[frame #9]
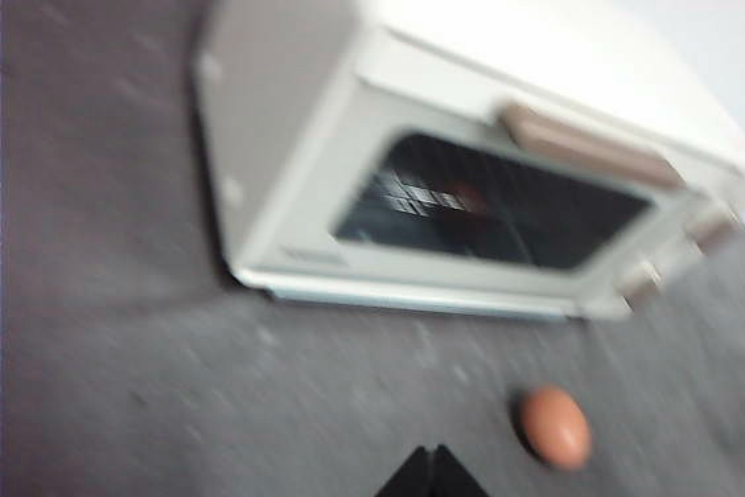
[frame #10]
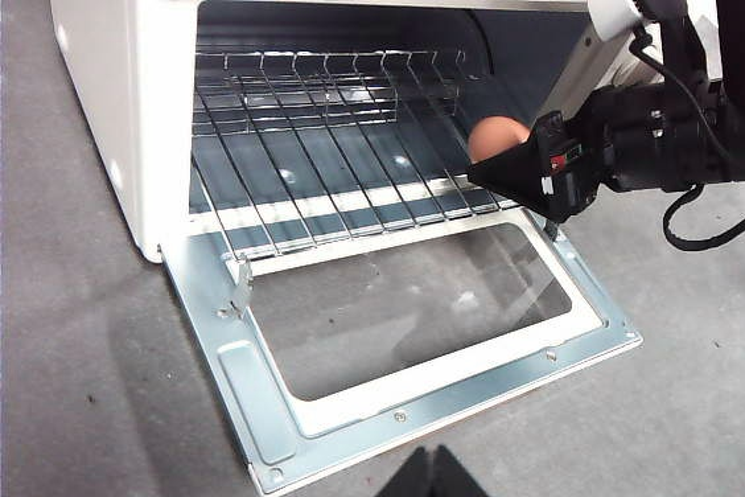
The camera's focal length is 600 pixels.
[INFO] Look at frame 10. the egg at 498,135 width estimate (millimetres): 42
